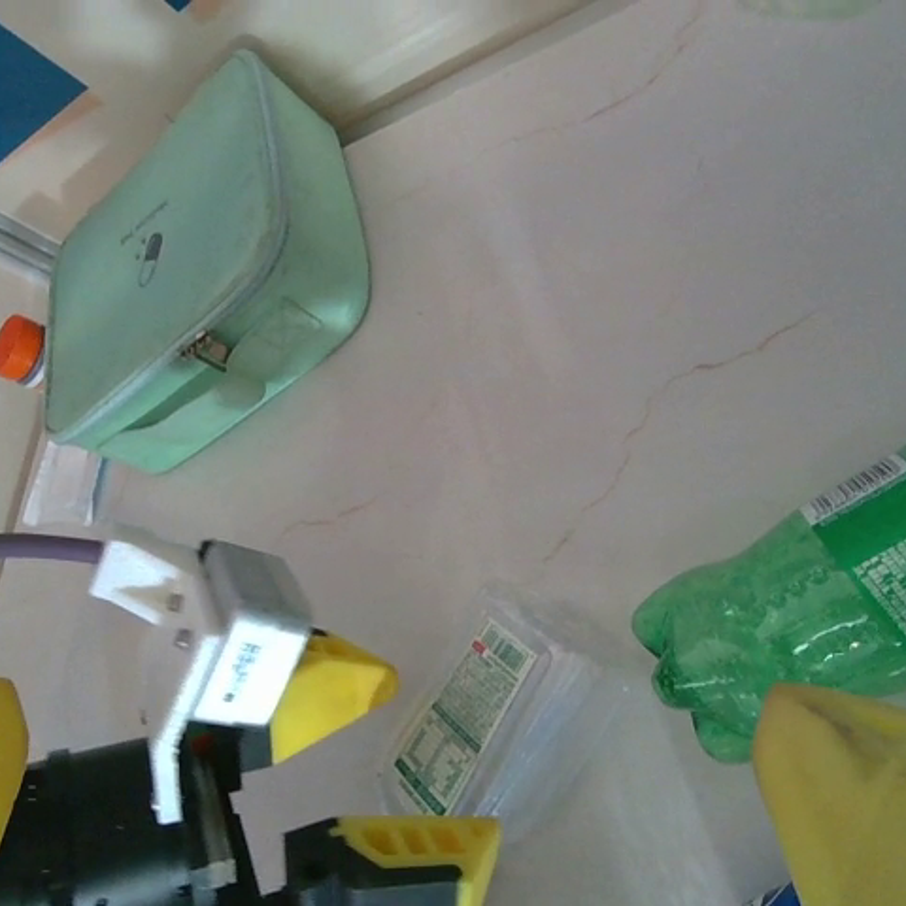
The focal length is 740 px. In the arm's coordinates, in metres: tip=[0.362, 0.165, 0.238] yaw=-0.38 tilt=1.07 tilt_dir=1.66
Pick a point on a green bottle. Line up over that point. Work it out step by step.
Green bottle: pixel (859, 595)
Where the gripper would land: (804, 768)
Offset right in the picture ≈ 0.036 m
Offset up in the picture ≈ 0.042 m
Picture right, in the arm's axes = (cos(yaw), sin(yaw)) = (cos(-0.38), sin(-0.38)) = (0.929, -0.371)
Picture up, in the arm's axes = (-sin(yaw), cos(yaw)) = (0.371, 0.929)
Move = offset right · picture right + offset up · picture up = 0.036 · (0.929, -0.371) + 0.042 · (0.371, 0.929) = (0.049, 0.026) m
Goal = tip + move = (0.362, 0.165) + (0.049, 0.026) = (0.411, 0.191) m
Length of the move = √(0.049² + 0.026²) = 0.055 m
Lined up before the move (within 0.02 m)? 0.055 ≥ 0.02, so no
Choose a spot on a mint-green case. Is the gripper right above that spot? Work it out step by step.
Mint-green case: pixel (214, 278)
Where the gripper would land: (804, 768)
Offset right in the picture ≈ -0.241 m
Offset up in the picture ≈ 0.266 m
Picture right, in the arm's axes = (cos(yaw), sin(yaw)) = (cos(-0.38), sin(-0.38)) = (0.929, -0.371)
Picture up, in the arm's axes = (-sin(yaw), cos(yaw)) = (0.371, 0.929)
Move = offset right · picture right + offset up · picture up = -0.241 · (0.929, -0.371) + 0.266 · (0.371, 0.929) = (-0.125, 0.337) m
Goal = tip + move = (0.362, 0.165) + (-0.125, 0.337) = (0.237, 0.502) m
Length of the move = √((-0.125)² + 0.337²) = 0.359 m
Lined up (within 0.02 m)? 0.359 ≥ 0.02, so no
